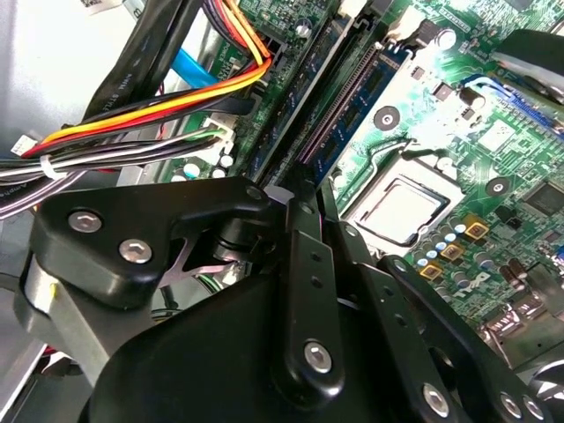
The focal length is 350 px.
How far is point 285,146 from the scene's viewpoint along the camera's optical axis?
164 millimetres

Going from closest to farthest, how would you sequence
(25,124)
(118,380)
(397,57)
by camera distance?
1. (118,380)
2. (397,57)
3. (25,124)

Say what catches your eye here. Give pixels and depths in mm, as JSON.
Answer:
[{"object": "green motherboard", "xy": [493, 133], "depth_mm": 164}, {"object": "silver processor", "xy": [401, 208], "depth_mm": 184}]

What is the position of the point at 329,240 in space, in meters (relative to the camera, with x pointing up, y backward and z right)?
(-0.012, -0.131, 0.018)

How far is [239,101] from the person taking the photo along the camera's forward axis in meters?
0.12

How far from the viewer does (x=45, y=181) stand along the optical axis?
0.398 feet

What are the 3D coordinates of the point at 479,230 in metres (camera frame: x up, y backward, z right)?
(-0.012, -0.192, 0.110)

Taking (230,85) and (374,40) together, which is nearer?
(230,85)

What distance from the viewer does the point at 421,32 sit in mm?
122

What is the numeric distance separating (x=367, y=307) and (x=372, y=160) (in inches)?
3.79

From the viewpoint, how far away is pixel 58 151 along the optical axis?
11.4 cm

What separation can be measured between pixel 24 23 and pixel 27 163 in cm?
8.9

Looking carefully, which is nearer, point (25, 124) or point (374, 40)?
point (374, 40)

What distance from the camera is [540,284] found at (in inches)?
8.46

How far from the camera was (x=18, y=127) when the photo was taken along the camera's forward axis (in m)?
0.18

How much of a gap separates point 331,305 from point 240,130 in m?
0.11

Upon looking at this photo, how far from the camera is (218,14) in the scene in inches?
3.92

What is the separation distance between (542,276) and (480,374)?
16.9cm
